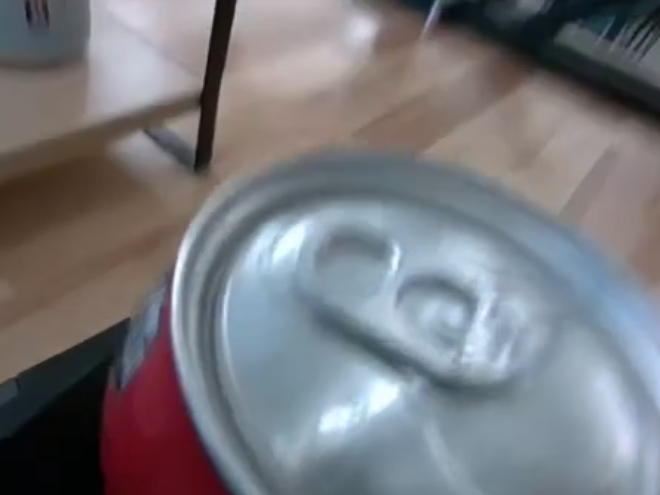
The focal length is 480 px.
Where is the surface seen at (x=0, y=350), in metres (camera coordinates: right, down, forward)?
(-0.114, 0.036, 0.153)

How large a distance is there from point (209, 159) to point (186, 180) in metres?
0.020

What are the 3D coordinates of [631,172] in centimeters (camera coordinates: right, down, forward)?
(24.2, -6.0, 41.6)

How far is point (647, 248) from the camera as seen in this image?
13.22 inches

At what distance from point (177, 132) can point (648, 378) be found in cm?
24.7

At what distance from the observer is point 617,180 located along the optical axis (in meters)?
0.399

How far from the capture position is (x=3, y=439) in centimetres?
5.3

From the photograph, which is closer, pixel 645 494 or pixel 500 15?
pixel 645 494

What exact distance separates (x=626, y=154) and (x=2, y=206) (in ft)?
1.545

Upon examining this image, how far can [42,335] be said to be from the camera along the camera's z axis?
16.1 centimetres

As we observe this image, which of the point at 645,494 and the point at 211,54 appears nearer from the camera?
the point at 645,494

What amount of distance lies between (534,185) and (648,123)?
0.249 meters

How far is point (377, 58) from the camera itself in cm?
42.9

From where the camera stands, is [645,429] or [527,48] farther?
[527,48]

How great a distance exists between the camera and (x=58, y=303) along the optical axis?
0.172 metres

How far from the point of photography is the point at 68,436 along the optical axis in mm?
68

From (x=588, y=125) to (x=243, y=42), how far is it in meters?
0.318

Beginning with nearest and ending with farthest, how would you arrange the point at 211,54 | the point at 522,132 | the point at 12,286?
the point at 12,286
the point at 211,54
the point at 522,132

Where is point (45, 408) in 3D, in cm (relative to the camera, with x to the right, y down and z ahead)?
(-3.9, 2.2, 6.1)

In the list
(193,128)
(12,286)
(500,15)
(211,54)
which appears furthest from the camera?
(500,15)

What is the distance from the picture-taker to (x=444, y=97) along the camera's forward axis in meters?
0.413

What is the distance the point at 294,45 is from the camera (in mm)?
399

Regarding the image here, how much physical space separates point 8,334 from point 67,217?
0.063 meters
